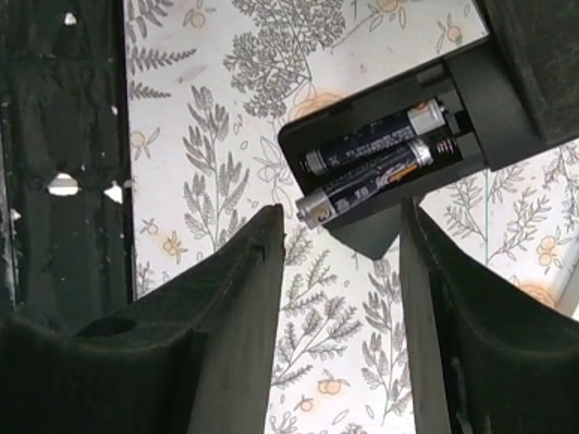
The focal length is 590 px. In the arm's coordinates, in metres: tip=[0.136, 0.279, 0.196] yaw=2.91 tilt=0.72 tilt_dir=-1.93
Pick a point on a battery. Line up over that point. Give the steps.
Battery: at (398, 127)
Going straight down, the gripper lands at: (334, 193)
Offset right in the image: about 0.019 m
Offset up in the image: about 0.020 m
Image right, in the arm's axes = (cos(yaw), sin(yaw)) = (cos(2.91), sin(2.91)) = (-0.973, 0.230)
Image up, in the arm's axes = (-sin(yaw), cos(yaw)) = (-0.230, -0.973)
Move = offset right * image right + offset up * image up = 0.019 * (-0.973, 0.230) + 0.020 * (-0.230, -0.973) = (-0.023, -0.015) m
Target = tip + move = (0.136, 0.279) + (-0.023, -0.015) = (0.113, 0.264) m
Distance to move = sqrt((-0.023)^2 + (-0.015)^2) = 0.027 m
Lined up already (within 0.02 m)? 0.027 >= 0.02, so no
